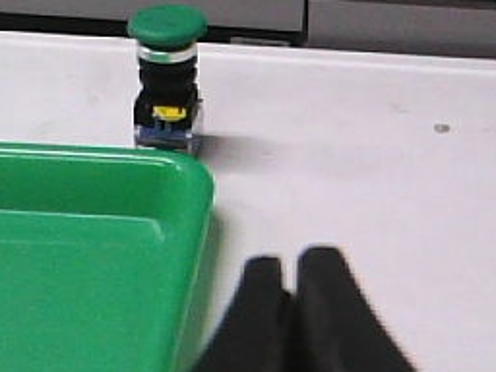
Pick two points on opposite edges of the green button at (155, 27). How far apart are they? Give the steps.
Physical size: about 3.7 cm
Endpoints: (128, 27), (206, 27)
Size in the image = 206 - 128 = 78 px
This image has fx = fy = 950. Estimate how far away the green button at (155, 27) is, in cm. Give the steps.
Depth = focal length * physical size / size in the image = 950 * 3.7 / 78 = 45.1 cm
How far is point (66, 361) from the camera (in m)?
0.368
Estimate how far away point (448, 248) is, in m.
0.435
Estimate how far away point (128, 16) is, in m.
0.626
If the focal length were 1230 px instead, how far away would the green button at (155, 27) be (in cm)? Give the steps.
Depth = focal length * physical size / size in the image = 1230 * 3.7 / 78 = 58.3 cm
